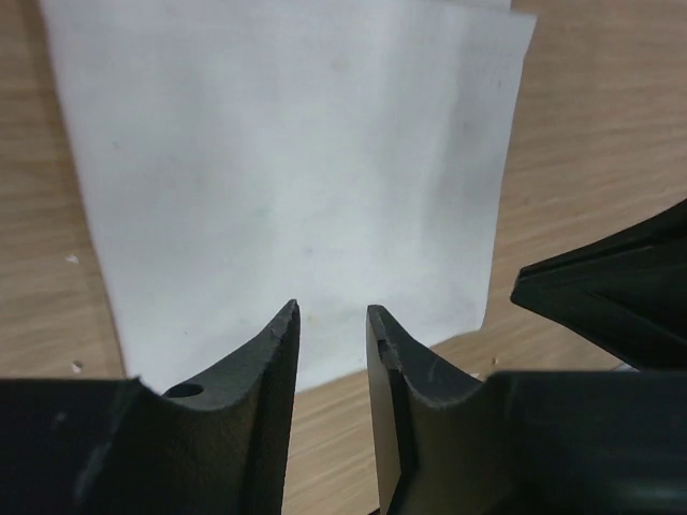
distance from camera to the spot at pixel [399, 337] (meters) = 0.109
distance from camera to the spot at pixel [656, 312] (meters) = 0.178
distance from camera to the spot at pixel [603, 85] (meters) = 0.345
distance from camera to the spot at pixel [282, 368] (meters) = 0.098
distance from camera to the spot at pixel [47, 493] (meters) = 0.029
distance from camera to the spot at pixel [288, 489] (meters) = 0.294
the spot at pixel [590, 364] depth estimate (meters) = 0.484
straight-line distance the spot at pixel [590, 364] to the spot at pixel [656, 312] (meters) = 0.355
